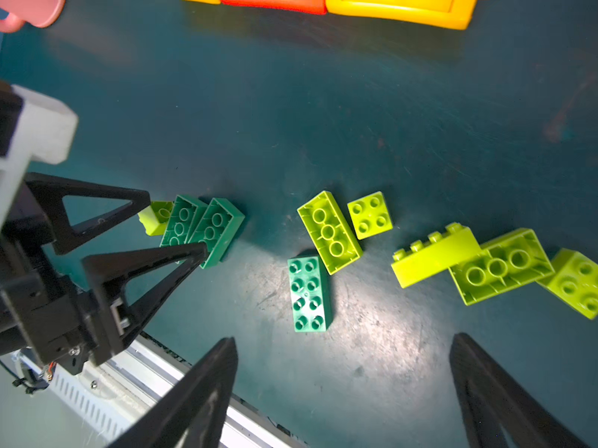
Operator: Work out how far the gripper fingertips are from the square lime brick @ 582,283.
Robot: 19.3 cm
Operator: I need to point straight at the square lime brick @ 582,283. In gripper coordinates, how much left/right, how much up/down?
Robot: right: 17.3 cm and down: 3.2 cm
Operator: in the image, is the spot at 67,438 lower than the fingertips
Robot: yes
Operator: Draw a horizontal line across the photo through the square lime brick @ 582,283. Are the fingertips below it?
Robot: yes
